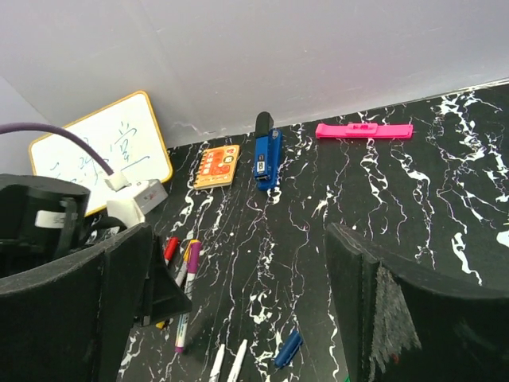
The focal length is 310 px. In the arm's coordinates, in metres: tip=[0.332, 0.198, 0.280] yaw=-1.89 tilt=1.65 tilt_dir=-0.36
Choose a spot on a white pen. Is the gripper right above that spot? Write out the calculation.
White pen: at (237, 364)
Spot straight below the gripper: (340, 373)
Error right in the image ≈ -0.114 m
Error up in the image ≈ 0.020 m
Image right, in the arm's axes = (cos(yaw), sin(yaw)) = (cos(-1.89), sin(-1.89)) = (-0.314, -0.949)
Image up, in the arm's axes = (-sin(yaw), cos(yaw)) = (0.949, -0.314)
Move = error right × image right + error up × image up = -0.114 × (-0.314, -0.949) + 0.020 × (0.949, -0.314) = (0.055, 0.102) m
Target = tip + move = (0.332, 0.198) + (0.055, 0.102) = (0.387, 0.300) m
Length of the move = √(0.055² + 0.102²) = 0.116 m
Lined up (within 0.02 m)? 0.116 ≥ 0.02, so no
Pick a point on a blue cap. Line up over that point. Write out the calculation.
Blue cap: at (294, 341)
Spot straight below the gripper: (340, 373)
Error right in the image ≈ -0.043 m
Error up in the image ≈ 0.034 m
Image right, in the arm's axes = (cos(yaw), sin(yaw)) = (cos(-1.89), sin(-1.89)) = (-0.314, -0.949)
Image up, in the arm's axes = (-sin(yaw), cos(yaw)) = (0.949, -0.314)
Move = error right × image right + error up × image up = -0.043 × (-0.314, -0.949) + 0.034 × (0.949, -0.314) = (0.046, 0.030) m
Target = tip + move = (0.332, 0.198) + (0.046, 0.030) = (0.378, 0.228) m
Length of the move = √(0.046² + 0.030²) = 0.055 m
Lined up to begin with (within 0.02 m)? 0.055 ≥ 0.02, so no
